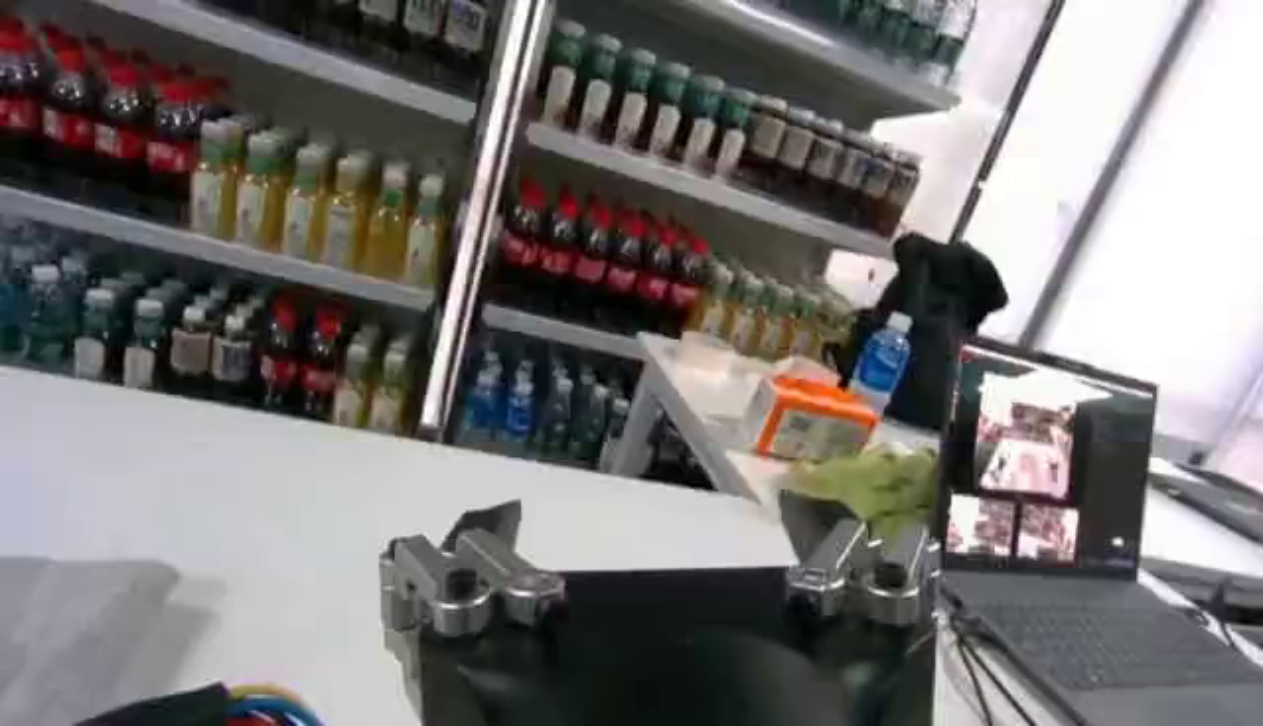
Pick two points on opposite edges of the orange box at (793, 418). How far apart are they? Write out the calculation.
Actual span ≈ 16.2 cm
Edge pixels: (747, 411), (872, 431)
Apparent span = √((872 - 747)² + (431 - 411)²) = 127 px
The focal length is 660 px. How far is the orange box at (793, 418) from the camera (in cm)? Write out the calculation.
Depth = focal length · actual span / apparent span = 660 · 16.2 / 127 = 84.2 cm
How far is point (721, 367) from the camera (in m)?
1.136
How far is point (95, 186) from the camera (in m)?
1.109
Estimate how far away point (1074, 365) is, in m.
0.728
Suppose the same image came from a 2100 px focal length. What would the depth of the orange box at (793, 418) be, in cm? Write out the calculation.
Depth = focal length · actual span / apparent span = 2100 · 16.2 / 127 = 267.9 cm
